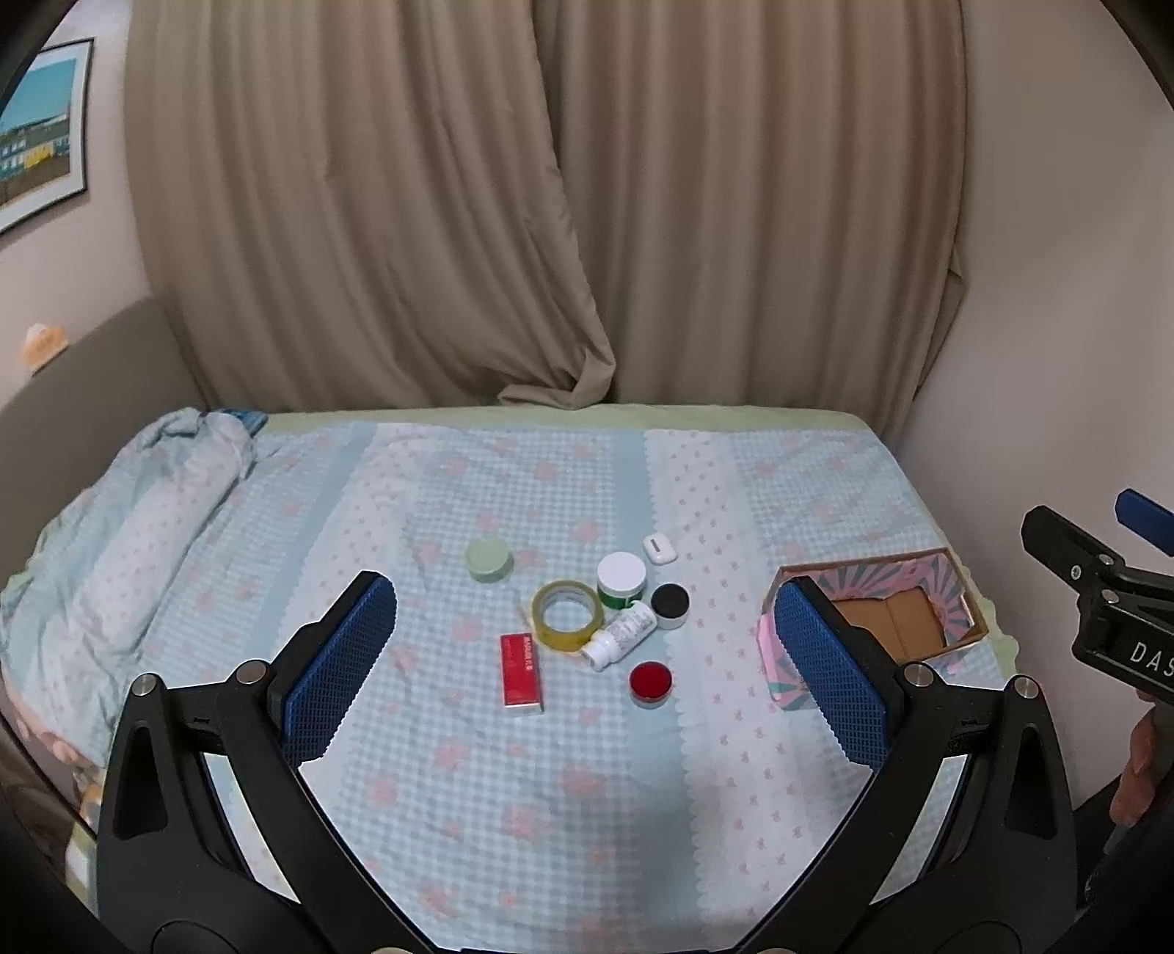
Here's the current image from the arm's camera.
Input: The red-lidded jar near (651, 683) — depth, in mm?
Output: Roughly 547 mm from the viewpoint.
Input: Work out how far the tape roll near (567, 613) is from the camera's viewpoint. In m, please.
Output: 0.685 m from the camera.
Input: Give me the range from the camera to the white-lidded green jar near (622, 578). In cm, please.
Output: The depth is 67.2 cm.
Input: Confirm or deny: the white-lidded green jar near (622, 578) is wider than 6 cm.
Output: Yes.
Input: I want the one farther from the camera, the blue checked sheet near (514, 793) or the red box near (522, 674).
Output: The red box, it's more distant.
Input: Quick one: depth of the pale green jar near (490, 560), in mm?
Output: That's 741 mm.
